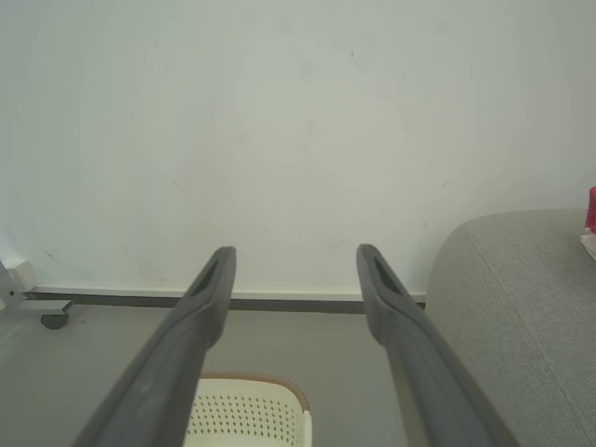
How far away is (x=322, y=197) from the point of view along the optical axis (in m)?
0.66

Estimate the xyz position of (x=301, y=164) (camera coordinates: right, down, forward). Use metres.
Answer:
(0.008, -0.121, 0.630)

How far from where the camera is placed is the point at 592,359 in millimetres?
245

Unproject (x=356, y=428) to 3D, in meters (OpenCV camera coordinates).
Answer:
(0.104, 0.362, 0.535)

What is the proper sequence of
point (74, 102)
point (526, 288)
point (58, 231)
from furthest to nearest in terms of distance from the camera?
point (58, 231), point (74, 102), point (526, 288)

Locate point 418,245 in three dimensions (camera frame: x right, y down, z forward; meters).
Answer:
(0.268, 0.049, 0.673)

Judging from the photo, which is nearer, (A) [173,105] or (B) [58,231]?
(A) [173,105]

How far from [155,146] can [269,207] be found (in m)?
0.27

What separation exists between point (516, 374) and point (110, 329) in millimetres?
906

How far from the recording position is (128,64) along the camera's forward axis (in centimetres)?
58.9

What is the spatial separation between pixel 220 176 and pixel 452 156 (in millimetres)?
473

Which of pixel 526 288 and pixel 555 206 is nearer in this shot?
pixel 526 288

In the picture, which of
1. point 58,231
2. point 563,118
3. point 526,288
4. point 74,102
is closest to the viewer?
point 526,288

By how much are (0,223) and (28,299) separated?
0.734ft

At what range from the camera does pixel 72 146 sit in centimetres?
68.2

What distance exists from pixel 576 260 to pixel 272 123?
516 millimetres

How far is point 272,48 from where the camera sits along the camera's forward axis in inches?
21.29

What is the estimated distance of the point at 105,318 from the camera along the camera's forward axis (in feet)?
2.85

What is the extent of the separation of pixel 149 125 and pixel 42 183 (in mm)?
336

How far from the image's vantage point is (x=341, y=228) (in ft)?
2.24

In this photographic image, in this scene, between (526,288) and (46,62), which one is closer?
(526,288)

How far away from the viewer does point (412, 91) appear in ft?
1.76

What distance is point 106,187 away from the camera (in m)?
0.72
